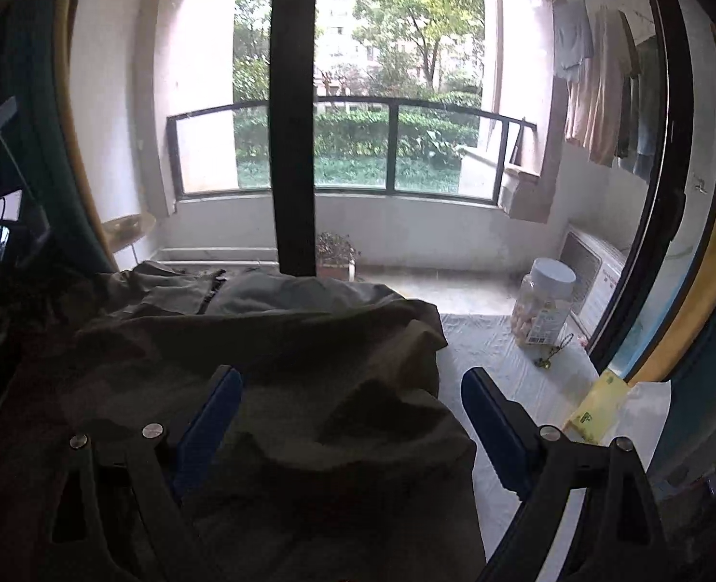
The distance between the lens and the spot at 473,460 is 18 centimetres.
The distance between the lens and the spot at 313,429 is 23 centimetres.
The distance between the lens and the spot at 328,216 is 175 centimetres.
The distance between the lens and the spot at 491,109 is 147 centimetres.
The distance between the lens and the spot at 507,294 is 172 centimetres.
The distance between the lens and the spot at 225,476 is 18 centimetres.
